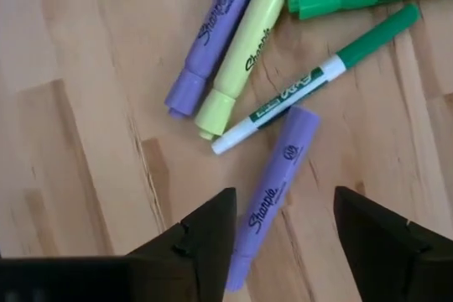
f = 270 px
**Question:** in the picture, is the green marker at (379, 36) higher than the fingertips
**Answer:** yes

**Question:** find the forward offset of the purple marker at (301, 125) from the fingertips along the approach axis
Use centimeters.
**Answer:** 5.2 centimeters

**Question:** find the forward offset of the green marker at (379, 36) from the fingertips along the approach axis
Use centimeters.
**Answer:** 6.5 centimeters

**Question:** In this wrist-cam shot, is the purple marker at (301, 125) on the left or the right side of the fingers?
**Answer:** right

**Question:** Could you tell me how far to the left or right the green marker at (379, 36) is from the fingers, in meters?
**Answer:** 0.053 meters to the right

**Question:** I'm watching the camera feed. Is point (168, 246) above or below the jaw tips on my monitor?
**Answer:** below

